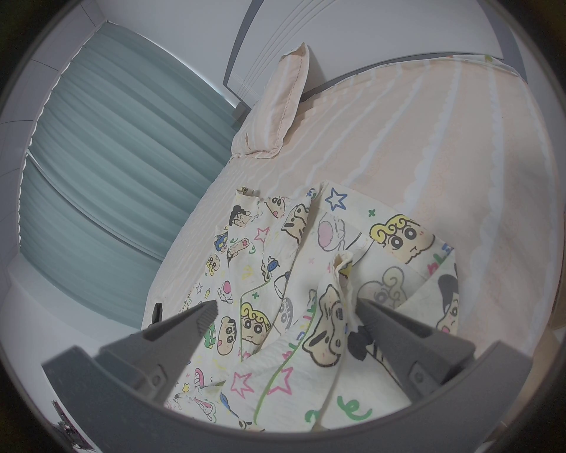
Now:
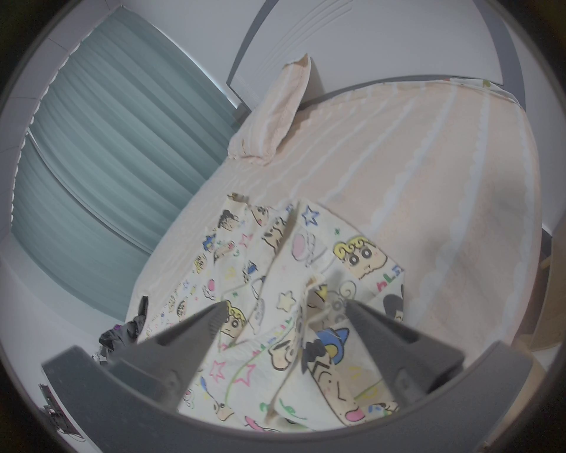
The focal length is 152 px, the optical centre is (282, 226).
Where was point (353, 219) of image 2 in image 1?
[385, 199]
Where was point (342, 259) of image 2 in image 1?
[382, 243]
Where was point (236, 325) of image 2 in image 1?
[260, 330]
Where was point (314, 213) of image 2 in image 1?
[340, 196]
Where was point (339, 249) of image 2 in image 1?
[377, 232]
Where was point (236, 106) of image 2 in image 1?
[235, 106]
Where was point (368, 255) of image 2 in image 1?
[412, 235]
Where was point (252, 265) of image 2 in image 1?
[273, 261]
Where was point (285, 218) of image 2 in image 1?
[307, 205]
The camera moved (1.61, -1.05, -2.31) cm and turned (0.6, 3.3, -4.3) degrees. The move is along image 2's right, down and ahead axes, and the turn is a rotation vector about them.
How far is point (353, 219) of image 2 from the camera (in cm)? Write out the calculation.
Match in image 1: (385, 199)
Lens distortion: too large to triangulate
Estimated depth ≈ 16.3 cm
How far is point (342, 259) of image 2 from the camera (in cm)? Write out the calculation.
Match in image 1: (382, 243)
Lens distortion: too large to triangulate
Estimated depth ≈ 13.6 cm
